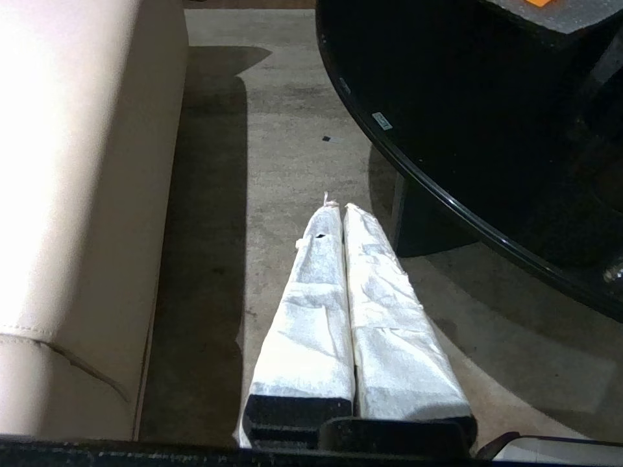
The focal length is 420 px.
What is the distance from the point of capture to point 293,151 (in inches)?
38.84

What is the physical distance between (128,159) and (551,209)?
44.3 cm

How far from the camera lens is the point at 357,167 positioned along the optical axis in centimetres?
96.8

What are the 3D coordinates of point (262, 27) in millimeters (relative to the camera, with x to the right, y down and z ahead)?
(-148, -615, 1260)

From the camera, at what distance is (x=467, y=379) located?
0.709 metres

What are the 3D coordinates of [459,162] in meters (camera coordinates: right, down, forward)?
(0.140, -0.067, 0.405)

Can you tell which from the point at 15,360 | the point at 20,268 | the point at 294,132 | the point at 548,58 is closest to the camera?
the point at 15,360

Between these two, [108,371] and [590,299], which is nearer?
[590,299]

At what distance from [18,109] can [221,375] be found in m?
0.482

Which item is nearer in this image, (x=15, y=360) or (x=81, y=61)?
(x=15, y=360)

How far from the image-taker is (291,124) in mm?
1036

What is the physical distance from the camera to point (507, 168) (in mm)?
405

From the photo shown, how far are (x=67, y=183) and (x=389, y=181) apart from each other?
69.8cm

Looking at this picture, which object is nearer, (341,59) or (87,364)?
(87,364)

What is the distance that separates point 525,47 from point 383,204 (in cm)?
43.7

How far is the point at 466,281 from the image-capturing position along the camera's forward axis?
0.818 metres

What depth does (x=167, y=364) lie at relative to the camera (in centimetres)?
70.1

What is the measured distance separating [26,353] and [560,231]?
0.435 meters

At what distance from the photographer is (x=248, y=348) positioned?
0.723 meters

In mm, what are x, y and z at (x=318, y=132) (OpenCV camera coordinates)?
(16, -244, 1024)

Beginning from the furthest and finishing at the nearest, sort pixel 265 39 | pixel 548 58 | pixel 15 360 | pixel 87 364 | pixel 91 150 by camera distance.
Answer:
1. pixel 265 39
2. pixel 548 58
3. pixel 91 150
4. pixel 87 364
5. pixel 15 360

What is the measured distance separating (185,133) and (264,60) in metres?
0.341

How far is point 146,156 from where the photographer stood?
1.818 ft
